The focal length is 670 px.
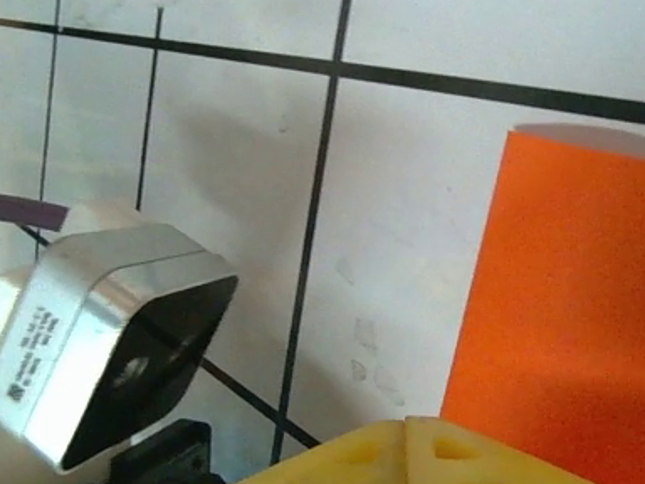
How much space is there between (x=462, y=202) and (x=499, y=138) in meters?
0.016

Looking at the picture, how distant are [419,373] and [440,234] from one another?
3.3 cm

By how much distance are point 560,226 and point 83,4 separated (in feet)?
0.805

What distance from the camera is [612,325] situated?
0.383ft

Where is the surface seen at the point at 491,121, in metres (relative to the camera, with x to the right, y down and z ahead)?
(0.036, -0.025, 0.136)

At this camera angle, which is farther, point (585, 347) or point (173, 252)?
point (173, 252)

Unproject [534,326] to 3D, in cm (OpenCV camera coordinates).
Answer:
(4.2, 1.7, 12.9)

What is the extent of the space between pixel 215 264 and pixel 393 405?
5.4 centimetres

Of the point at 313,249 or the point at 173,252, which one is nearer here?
the point at 173,252

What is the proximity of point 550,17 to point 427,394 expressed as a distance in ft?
0.283

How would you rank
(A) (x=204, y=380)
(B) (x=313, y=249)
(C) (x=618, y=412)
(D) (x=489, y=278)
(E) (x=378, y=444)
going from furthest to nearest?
(A) (x=204, y=380) > (B) (x=313, y=249) > (D) (x=489, y=278) > (C) (x=618, y=412) > (E) (x=378, y=444)

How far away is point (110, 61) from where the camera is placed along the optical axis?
0.273 meters

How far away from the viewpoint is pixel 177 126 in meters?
0.235

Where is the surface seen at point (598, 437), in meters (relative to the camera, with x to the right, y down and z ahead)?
(0.051, 0.036, 0.120)

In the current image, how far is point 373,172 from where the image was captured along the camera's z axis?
163mm

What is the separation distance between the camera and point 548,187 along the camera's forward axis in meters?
0.126

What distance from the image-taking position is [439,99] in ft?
0.481

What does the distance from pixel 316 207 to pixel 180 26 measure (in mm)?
95

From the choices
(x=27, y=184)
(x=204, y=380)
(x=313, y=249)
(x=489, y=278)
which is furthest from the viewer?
(x=27, y=184)

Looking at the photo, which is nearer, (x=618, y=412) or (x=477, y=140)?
(x=618, y=412)

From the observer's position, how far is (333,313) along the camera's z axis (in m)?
0.176

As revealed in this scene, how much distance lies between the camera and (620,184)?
0.376ft

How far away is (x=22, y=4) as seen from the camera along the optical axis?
1.146 feet
